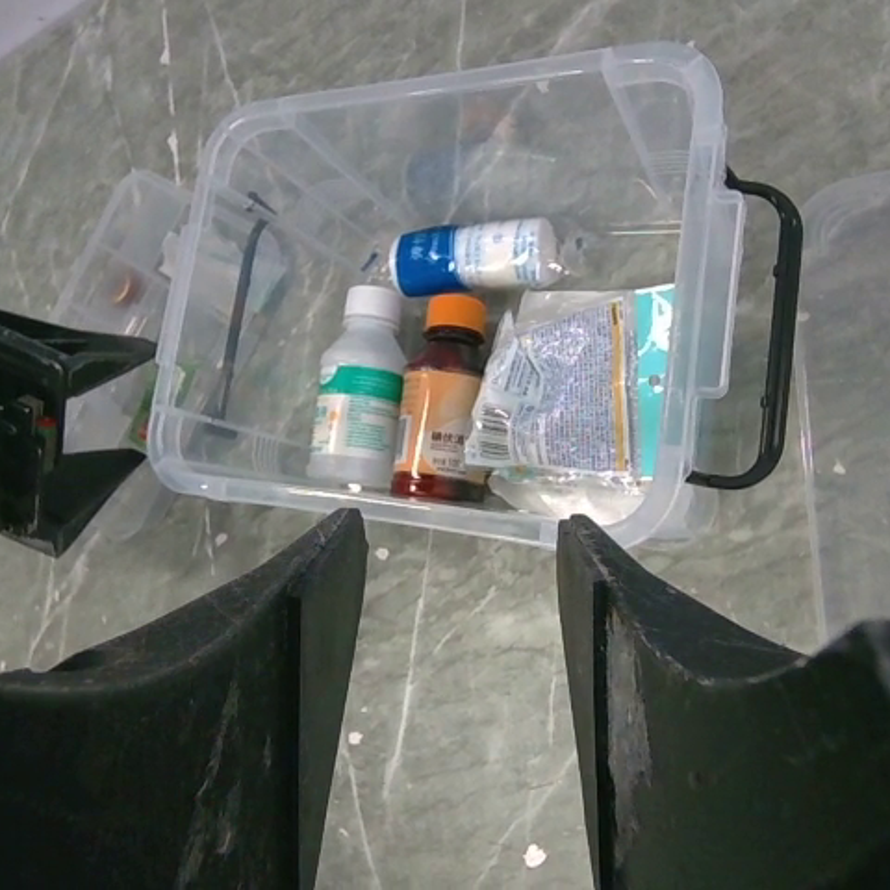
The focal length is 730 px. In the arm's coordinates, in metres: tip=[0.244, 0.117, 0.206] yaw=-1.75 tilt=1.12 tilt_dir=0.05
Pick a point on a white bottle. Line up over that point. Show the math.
White bottle: at (360, 379)
Spot straight below the gripper: (673, 553)
Gap right in the picture ≈ -0.135 m
Gap up in the picture ≈ 0.084 m
Picture right, in the arm's axes = (cos(yaw), sin(yaw)) = (cos(-1.75), sin(-1.75)) = (-0.178, -0.984)
Picture up, in the arm's axes = (-sin(yaw), cos(yaw)) = (0.984, -0.178)
Move = gap right × picture right + gap up × picture up = -0.135 × (-0.178, -0.984) + 0.084 × (0.984, -0.178) = (0.107, 0.118) m
Target = tip + move = (0.244, 0.117) + (0.107, 0.118) = (0.351, 0.235) m
Distance to move = √(0.107² + 0.118²) = 0.159 m
Lined up to begin with (within 0.02 m)? 0.159 ≥ 0.02, so no
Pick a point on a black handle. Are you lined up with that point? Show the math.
Black handle: at (777, 388)
Spot straight below the gripper: (673, 553)
Gap right in the picture ≈ 0.052 m
Gap up in the picture ≈ 0.053 m
Picture right, in the arm's axes = (cos(yaw), sin(yaw)) = (cos(-1.75), sin(-1.75)) = (-0.178, -0.984)
Picture up, in the arm's axes = (-sin(yaw), cos(yaw)) = (0.984, -0.178)
Move = gap right × picture right + gap up × picture up = 0.052 × (-0.178, -0.984) + 0.053 × (0.984, -0.178) = (0.043, -0.061) m
Target = tip + move = (0.244, 0.117) + (0.043, -0.061) = (0.287, 0.056) m
Distance to move = √(0.043² + (-0.061)²) = 0.075 m
Lined up (within 0.02 m)? 0.075 ≥ 0.02, so no
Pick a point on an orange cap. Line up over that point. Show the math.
Orange cap: at (451, 310)
Spot straight below the gripper: (673, 553)
Gap right in the picture ≈ -0.091 m
Gap up in the picture ≈ 0.115 m
Picture right, in the arm's axes = (cos(yaw), sin(yaw)) = (cos(-1.75), sin(-1.75)) = (-0.178, -0.984)
Picture up, in the arm's axes = (-sin(yaw), cos(yaw)) = (0.984, -0.178)
Move = gap right × picture right + gap up × picture up = -0.091 × (-0.178, -0.984) + 0.115 × (0.984, -0.178) = (0.129, 0.069) m
Target = tip + move = (0.244, 0.117) + (0.129, 0.069) = (0.373, 0.186) m
Distance to move = √(0.129² + 0.069²) = 0.146 m
Lined up to begin with (within 0.02 m)? 0.146 ≥ 0.02, so no
